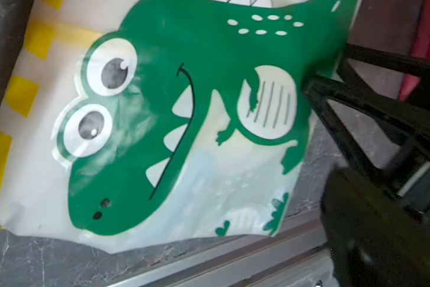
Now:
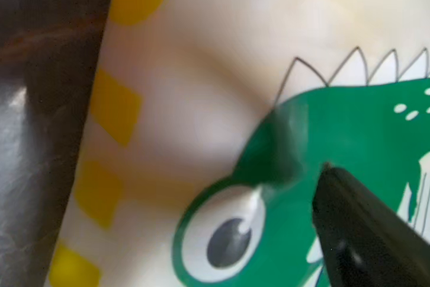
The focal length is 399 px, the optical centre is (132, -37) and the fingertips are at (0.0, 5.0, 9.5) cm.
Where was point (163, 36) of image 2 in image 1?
out of view
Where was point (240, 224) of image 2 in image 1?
[121, 62]
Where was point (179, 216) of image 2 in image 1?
[85, 51]
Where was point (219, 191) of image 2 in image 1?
[110, 39]
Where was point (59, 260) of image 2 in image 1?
[12, 86]
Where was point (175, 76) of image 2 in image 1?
out of view
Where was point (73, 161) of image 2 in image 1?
[22, 32]
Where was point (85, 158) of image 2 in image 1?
[32, 21]
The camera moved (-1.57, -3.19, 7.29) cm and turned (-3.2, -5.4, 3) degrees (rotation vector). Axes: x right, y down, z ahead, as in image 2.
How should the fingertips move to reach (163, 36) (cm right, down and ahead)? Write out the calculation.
Same point in image 1: out of view, so can't triangulate
Depth by eye ≈ 9.3 cm
Right of the camera = (x − centre x) × depth / focal length = (163 − 132) × 9.3 / 399 = 0.7 cm
Down from the camera = (y − centre y) × depth / focal length = (36 − (-37)) × 9.3 / 399 = 1.7 cm
Offset = (right, down, depth) − fingertips = (0.7, 1.7, 9.3) − (0.0, 5.0, 9.5) = (0.7, -3.3, -0.2) cm
Between the fingers? no
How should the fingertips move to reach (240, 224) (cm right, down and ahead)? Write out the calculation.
Same point in image 1: (121, 62)
Lens distortion: small
Corrected for the turn = (121, 62) rotated by (3.2, 5.4, -3) degrees = (163, 38)
Disparity in y = 38 − 224 = -186 px
Pixels from centre = 38 − (-37) = 75 px
Depth = (focal length × move down − pixels from centre × move ahead) / disparity = (399 × (-3.19) − 75 × 7.29) / (-186) = (-1272.81 − 546.75) / (-186) = -1819.56 / (-186) = 9.8 cm
Right of the camera ≈ 2.6 cm
Down from the camera ≈ 6.0 cm
Offset = (right, down, depth) − fingertips = (2.6, 6.0, 9.8) − (0.0, 5.0, 9.5) = (2.6, 1.0, 0.3) cm
Between the fingers? maybe
